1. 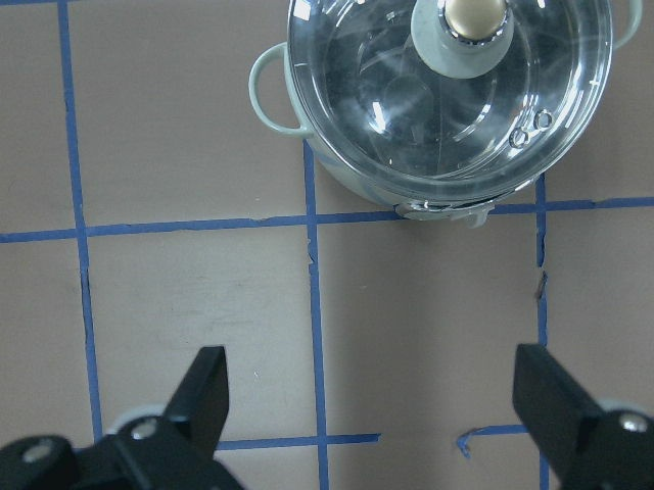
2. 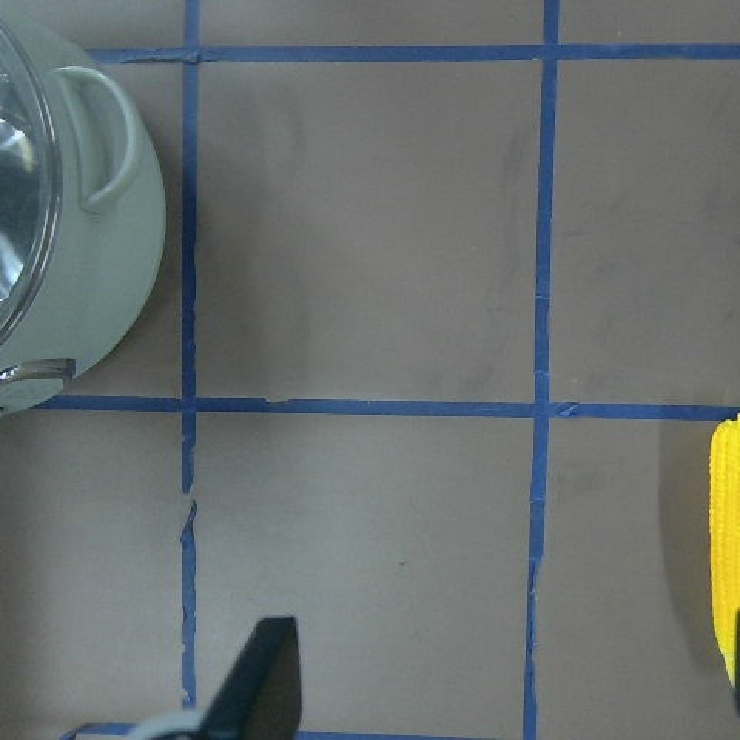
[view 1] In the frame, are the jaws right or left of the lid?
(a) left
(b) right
a

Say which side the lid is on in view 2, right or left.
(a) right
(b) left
b

